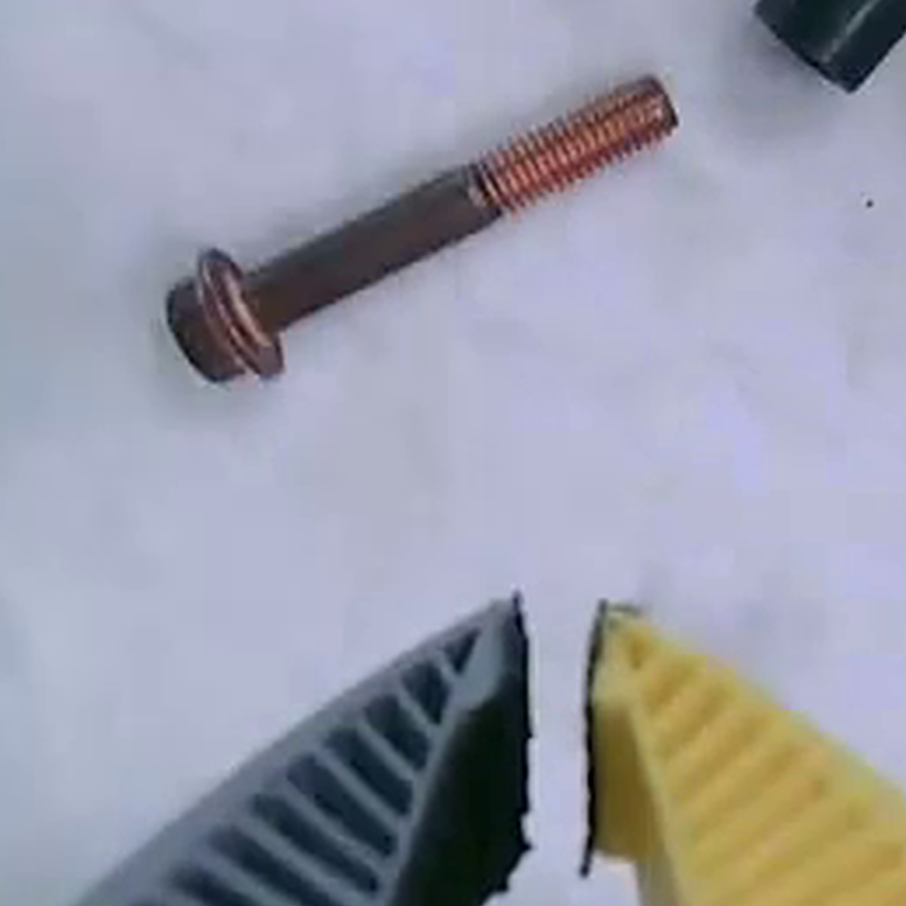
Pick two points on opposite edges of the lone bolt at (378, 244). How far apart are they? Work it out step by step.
Real size ≈ 8.5 cm
Endpoints: (178, 345), (669, 99)
Size in the image = √((669 − 178)² + (345 − 99)²) = 549 px
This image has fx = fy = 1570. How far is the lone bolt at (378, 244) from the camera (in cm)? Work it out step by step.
Depth = focal length × real size / size in the image = 1570 × 8.5 / 549 = 24.3 cm
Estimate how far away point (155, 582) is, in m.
0.253
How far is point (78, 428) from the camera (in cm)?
25.2
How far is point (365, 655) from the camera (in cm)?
25.1
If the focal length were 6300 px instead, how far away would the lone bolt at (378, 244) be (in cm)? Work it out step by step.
Depth = focal length × real size / size in the image = 6300 × 8.5 / 549 = 97.5 cm
